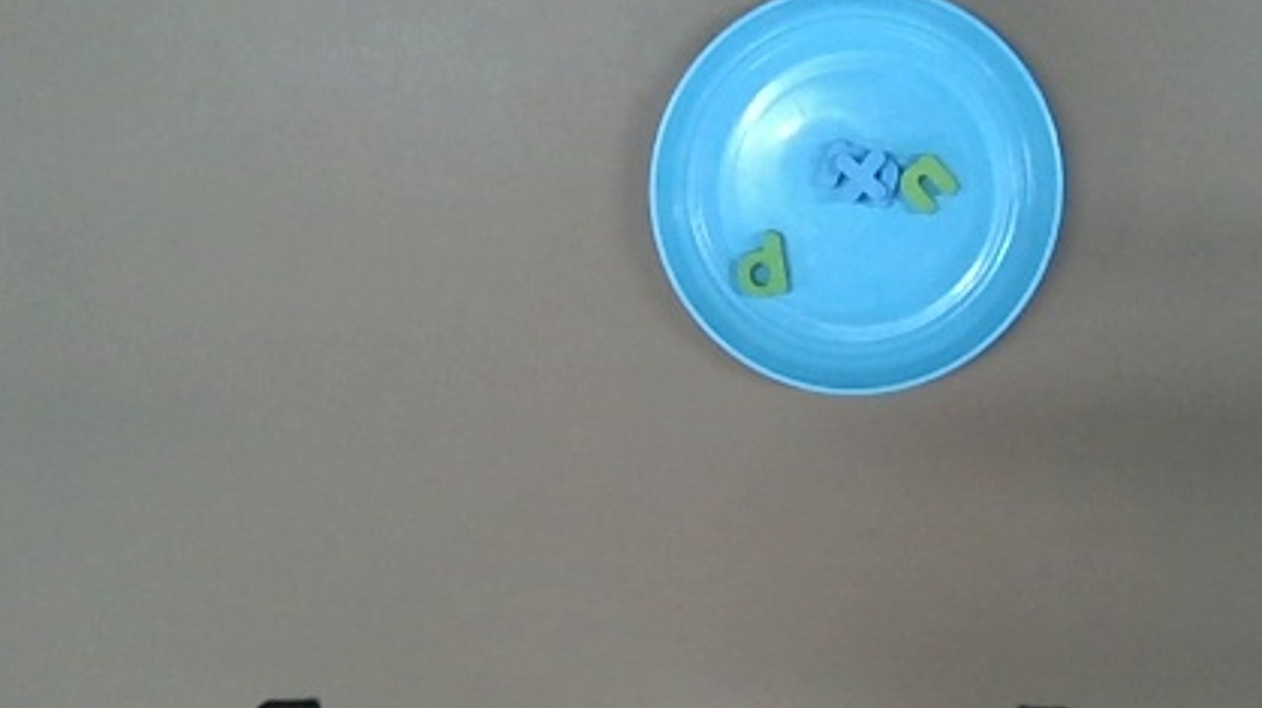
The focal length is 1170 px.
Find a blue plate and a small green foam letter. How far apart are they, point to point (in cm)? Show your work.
Blue plate: pixel (856, 155), depth ~ 58.0 cm
Small green foam letter: pixel (763, 275), depth ~ 59.5 cm
Offset in the image plane ~ 7.5 cm
Depth offset = 59.5 - 58.0 = 1.5 cm
Distance = sqrt(offset in the image plane**2 + depth offset**2) = sqrt(7.5**2 + 1.5**2) = 7.6 cm
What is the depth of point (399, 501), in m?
0.639
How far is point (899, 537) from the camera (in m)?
0.619
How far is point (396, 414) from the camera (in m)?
0.630
